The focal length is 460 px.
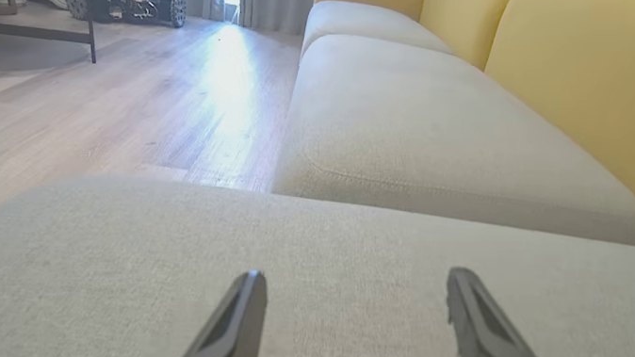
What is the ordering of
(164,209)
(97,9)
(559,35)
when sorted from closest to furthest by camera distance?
1. (164,209)
2. (559,35)
3. (97,9)

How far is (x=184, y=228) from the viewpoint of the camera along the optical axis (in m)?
0.366

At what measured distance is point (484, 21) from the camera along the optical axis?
167.3cm

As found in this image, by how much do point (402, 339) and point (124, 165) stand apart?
1171 millimetres

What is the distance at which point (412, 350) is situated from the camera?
26.0 centimetres

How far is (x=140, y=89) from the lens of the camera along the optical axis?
190.4 cm

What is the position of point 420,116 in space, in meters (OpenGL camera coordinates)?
(0.177, 0.106, -0.800)

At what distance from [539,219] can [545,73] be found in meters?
0.683

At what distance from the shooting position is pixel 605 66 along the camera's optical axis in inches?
35.81

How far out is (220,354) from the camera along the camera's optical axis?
0.253 ft

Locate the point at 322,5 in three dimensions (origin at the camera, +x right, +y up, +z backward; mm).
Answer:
(32, 881, -2504)

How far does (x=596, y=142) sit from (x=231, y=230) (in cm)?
80.5

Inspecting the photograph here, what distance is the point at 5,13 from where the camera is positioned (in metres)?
2.774

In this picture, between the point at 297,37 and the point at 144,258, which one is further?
the point at 297,37

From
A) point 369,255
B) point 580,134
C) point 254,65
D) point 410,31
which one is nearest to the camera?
point 369,255

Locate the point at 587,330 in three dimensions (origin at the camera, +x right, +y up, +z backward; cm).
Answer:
(18.6, -10.3, -29.2)

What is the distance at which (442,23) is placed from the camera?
2.228 metres

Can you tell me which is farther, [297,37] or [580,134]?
[297,37]

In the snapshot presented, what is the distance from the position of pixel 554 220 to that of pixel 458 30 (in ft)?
4.881

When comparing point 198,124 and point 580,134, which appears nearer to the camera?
point 580,134

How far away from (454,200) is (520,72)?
847mm

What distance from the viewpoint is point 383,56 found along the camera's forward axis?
4.111 feet

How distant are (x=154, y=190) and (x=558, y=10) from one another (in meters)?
1.121
